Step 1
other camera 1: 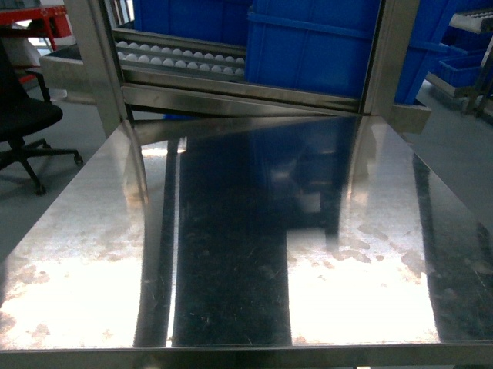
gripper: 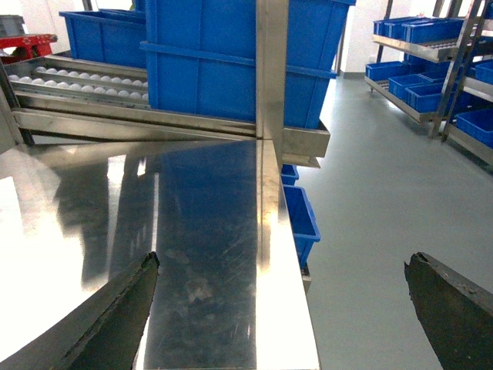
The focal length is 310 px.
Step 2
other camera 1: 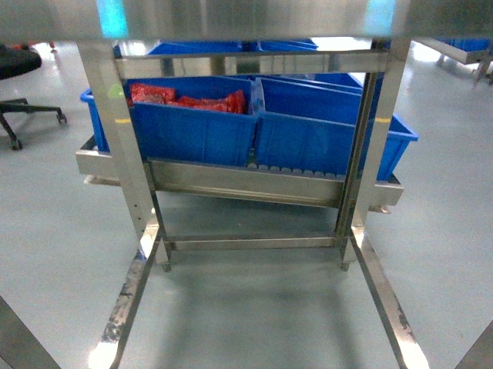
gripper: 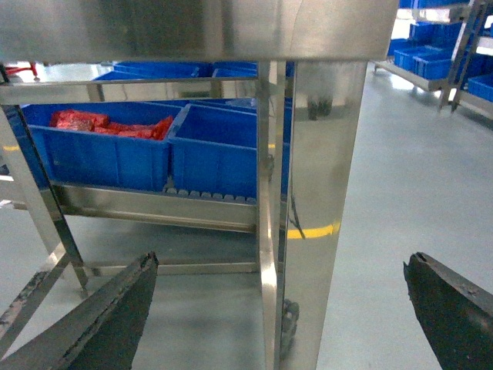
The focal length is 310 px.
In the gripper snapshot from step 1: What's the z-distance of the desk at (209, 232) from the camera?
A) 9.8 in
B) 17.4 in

B

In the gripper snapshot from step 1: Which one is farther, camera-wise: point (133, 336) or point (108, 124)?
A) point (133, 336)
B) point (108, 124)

B

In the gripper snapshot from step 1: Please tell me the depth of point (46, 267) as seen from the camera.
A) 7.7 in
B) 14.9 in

B

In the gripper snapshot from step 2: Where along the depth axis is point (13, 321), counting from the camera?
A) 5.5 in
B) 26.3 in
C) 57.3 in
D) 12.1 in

B

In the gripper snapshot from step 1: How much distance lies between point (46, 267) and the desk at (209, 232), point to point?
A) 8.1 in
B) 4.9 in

A

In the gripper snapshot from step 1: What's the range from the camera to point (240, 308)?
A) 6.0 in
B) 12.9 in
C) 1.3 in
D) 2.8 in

B

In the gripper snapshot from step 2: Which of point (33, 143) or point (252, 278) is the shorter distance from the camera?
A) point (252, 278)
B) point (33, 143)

B

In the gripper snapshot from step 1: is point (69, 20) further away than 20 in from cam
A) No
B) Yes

B

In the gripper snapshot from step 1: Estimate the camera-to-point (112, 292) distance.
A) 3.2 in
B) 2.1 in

A

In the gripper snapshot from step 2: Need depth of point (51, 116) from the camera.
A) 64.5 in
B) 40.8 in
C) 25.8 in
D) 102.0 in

B

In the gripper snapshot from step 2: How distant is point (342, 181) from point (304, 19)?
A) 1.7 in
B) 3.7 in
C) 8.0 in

B

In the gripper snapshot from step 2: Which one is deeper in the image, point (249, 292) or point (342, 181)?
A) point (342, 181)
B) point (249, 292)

B

